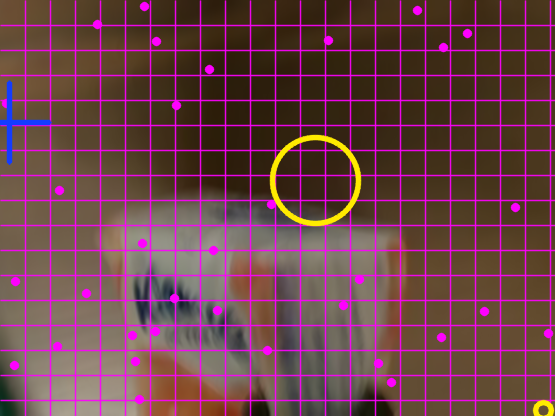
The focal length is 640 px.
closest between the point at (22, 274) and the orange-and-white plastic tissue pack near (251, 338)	orange-and-white plastic tissue pack near (251, 338)
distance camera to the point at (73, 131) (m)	0.178
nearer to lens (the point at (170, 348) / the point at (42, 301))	point at (170, 348)
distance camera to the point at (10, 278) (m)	0.177
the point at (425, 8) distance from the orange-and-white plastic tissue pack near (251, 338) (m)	0.136
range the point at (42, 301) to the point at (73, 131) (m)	0.048
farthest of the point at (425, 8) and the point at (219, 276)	point at (425, 8)
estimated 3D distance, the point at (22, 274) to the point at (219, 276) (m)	0.101
